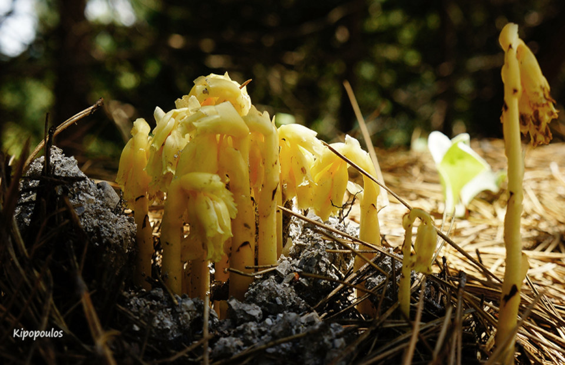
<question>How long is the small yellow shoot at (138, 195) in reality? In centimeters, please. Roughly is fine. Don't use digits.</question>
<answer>five centimetres</answer>
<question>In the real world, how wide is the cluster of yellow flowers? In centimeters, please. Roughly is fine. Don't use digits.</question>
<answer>seven centimetres</answer>
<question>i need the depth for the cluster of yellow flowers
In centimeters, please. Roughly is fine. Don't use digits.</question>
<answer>sixteen centimetres</answer>
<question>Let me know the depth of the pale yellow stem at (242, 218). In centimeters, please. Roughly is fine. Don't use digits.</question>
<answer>seventeen centimetres</answer>
